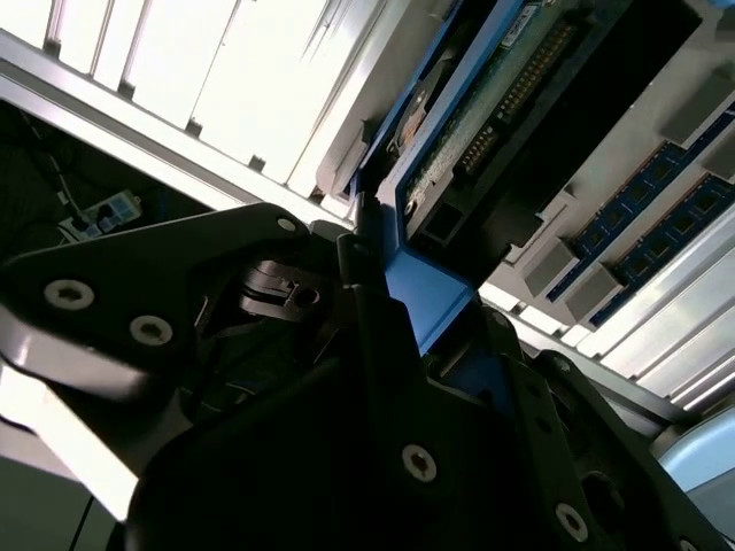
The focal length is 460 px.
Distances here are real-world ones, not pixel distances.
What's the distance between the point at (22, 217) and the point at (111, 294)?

55.5in

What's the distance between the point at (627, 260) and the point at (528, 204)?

8.2in

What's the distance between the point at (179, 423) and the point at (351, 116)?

8.4in

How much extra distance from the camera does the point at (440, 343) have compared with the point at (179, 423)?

2.5in

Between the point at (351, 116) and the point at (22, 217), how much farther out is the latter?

36.5in

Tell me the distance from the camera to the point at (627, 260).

11.0in

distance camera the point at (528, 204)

4.3in

